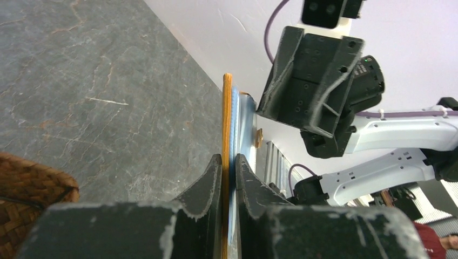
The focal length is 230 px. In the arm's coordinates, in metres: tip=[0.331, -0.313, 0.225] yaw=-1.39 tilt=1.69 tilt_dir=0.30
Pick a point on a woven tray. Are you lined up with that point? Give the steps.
Woven tray: pixel (37, 186)
Spot straight below the gripper: (87, 254)
Error right in the image ~ -0.077 m
Error up in the image ~ 0.023 m
Image right, in the arm's axes = (cos(yaw), sin(yaw)) = (cos(-1.39), sin(-1.39)) = (0.180, -0.984)
Image up, in the arm's axes = (-sin(yaw), cos(yaw)) = (0.984, 0.180)
Move = error right * image right + error up * image up = -0.077 * (0.180, -0.984) + 0.023 * (0.984, 0.180) = (0.009, 0.080) m
Goal = tip + move = (0.331, -0.313) + (0.009, 0.080) = (0.340, -0.233) m
Distance to move = sqrt(0.009**2 + 0.080**2) = 0.081 m
Lined up (within 0.02 m)? 0.081 >= 0.02, so no
